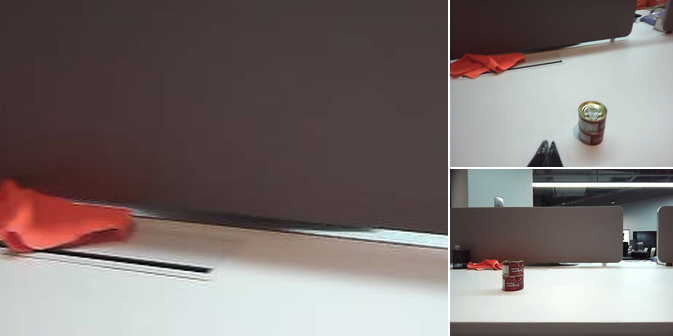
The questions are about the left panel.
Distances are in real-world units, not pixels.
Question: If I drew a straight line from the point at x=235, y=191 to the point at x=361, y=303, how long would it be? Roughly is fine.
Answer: Roughly 26 centimeters

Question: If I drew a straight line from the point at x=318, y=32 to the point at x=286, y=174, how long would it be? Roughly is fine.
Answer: Roughly 18 centimeters

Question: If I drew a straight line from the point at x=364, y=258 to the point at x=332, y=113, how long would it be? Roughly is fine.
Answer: Roughly 17 centimeters

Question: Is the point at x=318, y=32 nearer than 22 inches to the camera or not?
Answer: No

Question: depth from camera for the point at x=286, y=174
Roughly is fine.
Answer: Roughly 81 centimeters

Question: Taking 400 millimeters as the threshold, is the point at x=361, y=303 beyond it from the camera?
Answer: Yes

